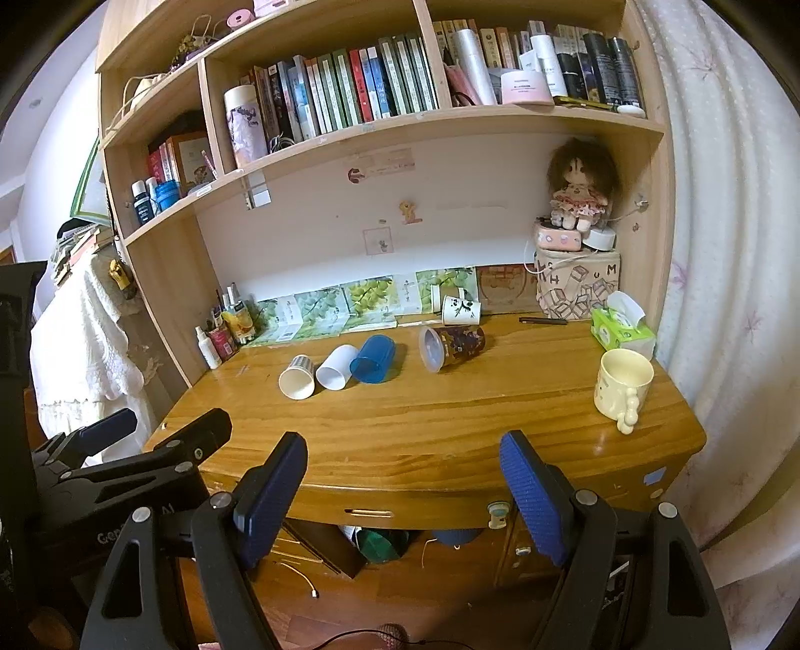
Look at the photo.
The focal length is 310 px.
Prompt: From the camera's view, does the white paper cup located at (334, 373) sit to the right or to the left of the cream mug?
Response: left

Prompt: To place the cream mug at the blue cup located at (370, 364), which direction across the image would it travel, left or right?
Response: left

Prompt: Which way, closer to the camera or farther from it, must the cream mug be carried to arrive at the white paper cup located at (334, 373)?
Response: farther

Prompt: Is the width of the blue cup located at (370, 364) larger than 0.1 m? Return a boolean.
Response: false

